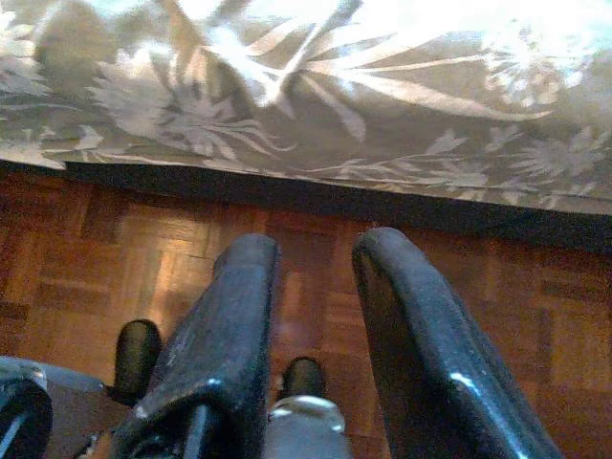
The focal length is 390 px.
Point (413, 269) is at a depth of 74 millimetres.
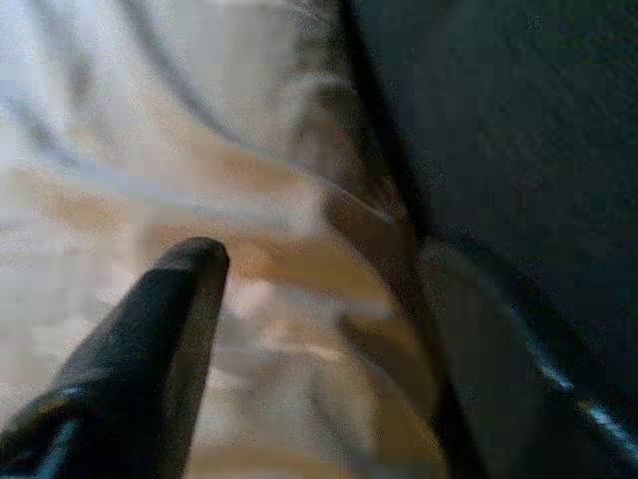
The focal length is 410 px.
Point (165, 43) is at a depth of 248 millimetres.
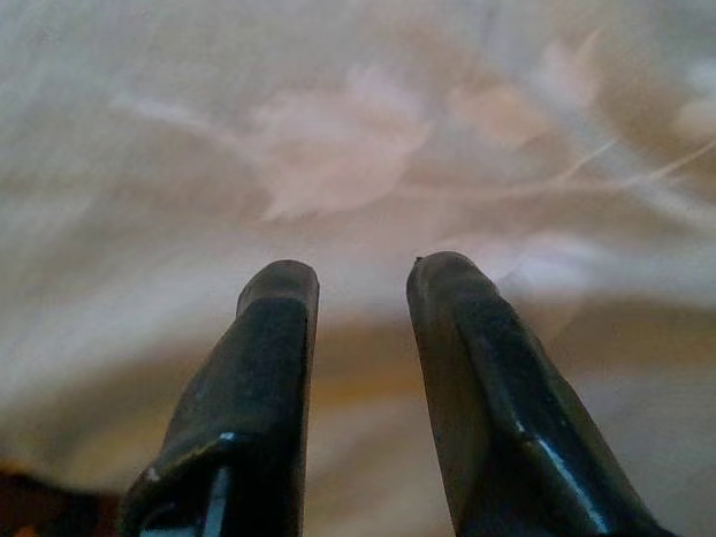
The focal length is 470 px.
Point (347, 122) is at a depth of 153 millimetres.
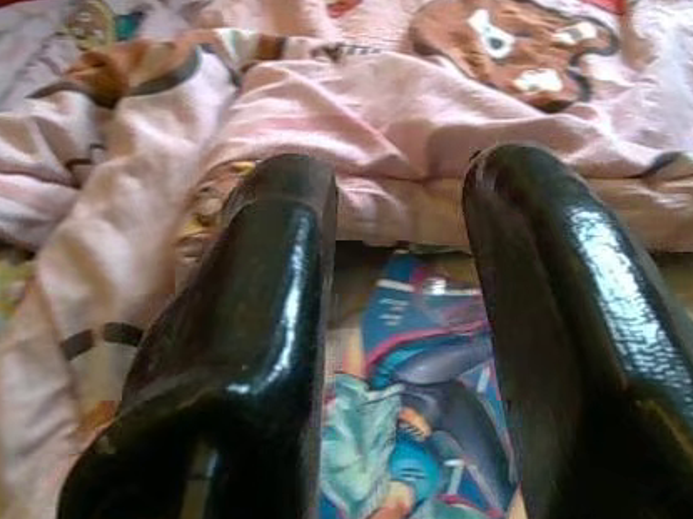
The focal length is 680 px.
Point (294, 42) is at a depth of 489 millimetres.
